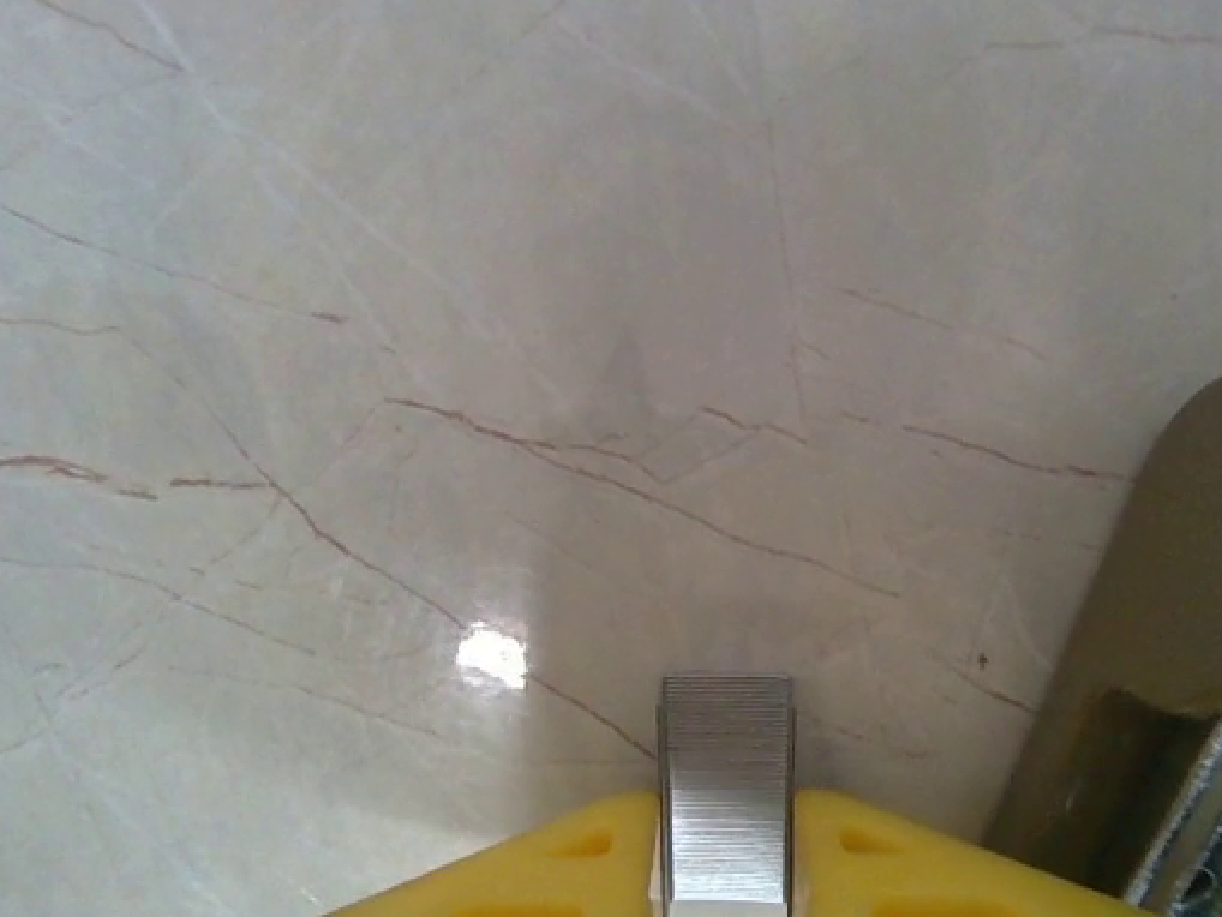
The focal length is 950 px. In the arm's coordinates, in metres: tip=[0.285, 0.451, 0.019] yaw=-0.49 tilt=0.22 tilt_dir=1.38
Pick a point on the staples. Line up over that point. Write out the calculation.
Staples: at (726, 778)
Going straight down, the gripper lands at: (724, 839)
Error right in the image ≈ 0.000 m
Error up in the image ≈ 0.007 m
Image right, in the arm's axes = (cos(yaw), sin(yaw)) = (cos(-0.49), sin(-0.49)) = (0.882, -0.471)
Image up, in the arm's axes = (-sin(yaw), cos(yaw)) = (0.471, 0.882)
Move = error right × image right + error up × image up = 0.000 × (0.882, -0.471) + 0.007 × (0.471, 0.882) = (0.003, 0.006) m
Target = tip + move = (0.285, 0.451) + (0.003, 0.006) = (0.288, 0.457) m
Distance to move = √(0.003² + 0.006²) = 0.007 m
Lined up before moving (within 0.02 m)? 0.007 < 0.02, so yes
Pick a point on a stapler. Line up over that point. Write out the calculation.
Stapler: at (1218, 558)
Going straight down, the gripper lands at: (724, 839)
Error right in the image ≈ 0.036 m
Error up in the image ≈ 0.035 m
Image right, in the arm's axes = (cos(yaw), sin(yaw)) = (cos(-0.49), sin(-0.49)) = (0.882, -0.471)
Image up, in the arm's axes = (-sin(yaw), cos(yaw)) = (0.471, 0.882)
Move = error right × image right + error up × image up = 0.036 × (0.882, -0.471) + 0.035 × (0.471, 0.882) = (0.048, 0.014) m
Target = tip + move = (0.285, 0.451) + (0.048, 0.014) = (0.333, 0.465) m
Distance to move = √(0.048² + 0.014²) = 0.050 m
Lined up before moving (within 0.02 m)? 0.050 ≥ 0.02, so no
